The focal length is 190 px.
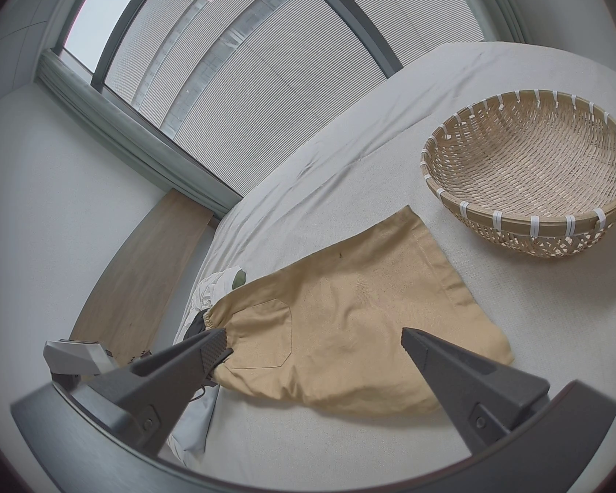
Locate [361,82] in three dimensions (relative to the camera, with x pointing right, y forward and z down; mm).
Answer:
(320, 890, -985)

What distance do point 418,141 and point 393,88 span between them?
0.541 m

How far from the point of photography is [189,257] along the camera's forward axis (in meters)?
1.125

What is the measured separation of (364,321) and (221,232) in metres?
1.197

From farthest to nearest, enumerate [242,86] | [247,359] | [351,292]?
[242,86] → [247,359] → [351,292]

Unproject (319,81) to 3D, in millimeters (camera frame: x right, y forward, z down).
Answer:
(66, 898, -979)

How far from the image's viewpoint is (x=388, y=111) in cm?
51.7

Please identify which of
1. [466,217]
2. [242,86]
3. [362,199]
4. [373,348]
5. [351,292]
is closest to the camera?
[466,217]

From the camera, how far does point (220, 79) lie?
860 mm

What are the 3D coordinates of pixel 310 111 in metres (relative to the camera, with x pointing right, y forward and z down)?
(0.009, 1.024, -0.840)

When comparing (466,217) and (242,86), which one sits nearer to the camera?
(466,217)

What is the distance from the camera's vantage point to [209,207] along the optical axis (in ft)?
4.526

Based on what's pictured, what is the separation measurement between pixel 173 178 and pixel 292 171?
3.195 feet

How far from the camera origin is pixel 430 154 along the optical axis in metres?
0.214

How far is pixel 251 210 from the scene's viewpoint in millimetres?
956

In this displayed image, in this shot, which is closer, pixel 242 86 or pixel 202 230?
pixel 242 86

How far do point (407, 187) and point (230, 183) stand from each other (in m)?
1.378

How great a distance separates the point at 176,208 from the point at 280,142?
34.61 inches

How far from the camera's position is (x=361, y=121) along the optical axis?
625mm

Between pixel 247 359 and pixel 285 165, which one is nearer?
pixel 247 359

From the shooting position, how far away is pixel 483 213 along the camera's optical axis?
11.5cm

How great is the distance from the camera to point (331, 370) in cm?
21.2

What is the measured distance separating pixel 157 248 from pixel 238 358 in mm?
1037
